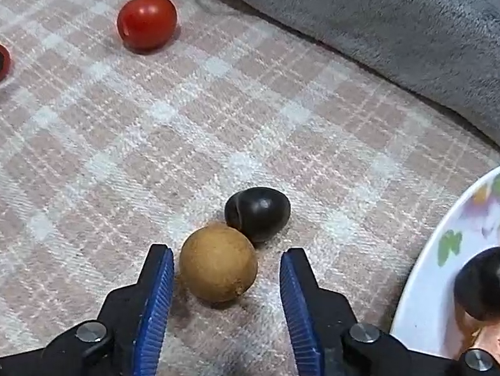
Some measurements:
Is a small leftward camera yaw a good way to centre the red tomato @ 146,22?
yes

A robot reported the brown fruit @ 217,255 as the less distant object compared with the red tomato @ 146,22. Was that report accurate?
yes

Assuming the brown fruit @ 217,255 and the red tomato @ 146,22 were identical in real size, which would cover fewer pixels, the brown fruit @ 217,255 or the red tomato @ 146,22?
the red tomato

